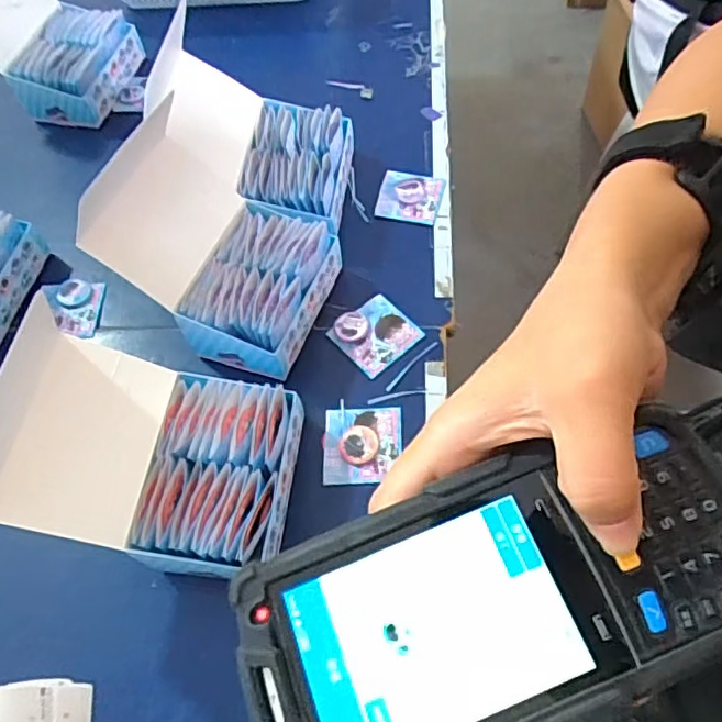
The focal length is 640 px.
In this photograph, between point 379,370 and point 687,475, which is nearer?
point 687,475

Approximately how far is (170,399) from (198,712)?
0.232 metres

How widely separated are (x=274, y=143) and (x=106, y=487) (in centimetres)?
38.5

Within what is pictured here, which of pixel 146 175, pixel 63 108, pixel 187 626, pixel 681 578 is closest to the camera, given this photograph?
pixel 681 578

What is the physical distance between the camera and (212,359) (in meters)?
0.615

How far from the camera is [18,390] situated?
46.1 cm

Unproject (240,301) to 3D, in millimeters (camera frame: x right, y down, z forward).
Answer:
(-109, -54, 576)

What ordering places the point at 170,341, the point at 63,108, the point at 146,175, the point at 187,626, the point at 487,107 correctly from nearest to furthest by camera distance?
the point at 187,626
the point at 146,175
the point at 170,341
the point at 63,108
the point at 487,107

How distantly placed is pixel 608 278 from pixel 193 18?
34.92 inches

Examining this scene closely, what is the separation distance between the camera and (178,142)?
1.975 ft

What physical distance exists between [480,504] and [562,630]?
0.131 feet

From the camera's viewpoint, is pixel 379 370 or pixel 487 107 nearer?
pixel 379 370

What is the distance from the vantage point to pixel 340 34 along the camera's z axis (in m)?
0.855

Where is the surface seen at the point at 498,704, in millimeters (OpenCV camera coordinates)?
(37, 92, 174)

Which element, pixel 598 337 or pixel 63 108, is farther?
pixel 63 108

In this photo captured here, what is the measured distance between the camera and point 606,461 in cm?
16.5

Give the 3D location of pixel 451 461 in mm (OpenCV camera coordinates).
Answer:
(28, 31, 200)

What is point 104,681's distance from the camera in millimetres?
499

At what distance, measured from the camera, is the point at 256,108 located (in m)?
0.685

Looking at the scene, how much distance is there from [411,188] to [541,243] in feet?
3.146

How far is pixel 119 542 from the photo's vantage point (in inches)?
18.42

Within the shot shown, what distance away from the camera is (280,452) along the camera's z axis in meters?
0.510

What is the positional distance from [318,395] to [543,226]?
1179mm
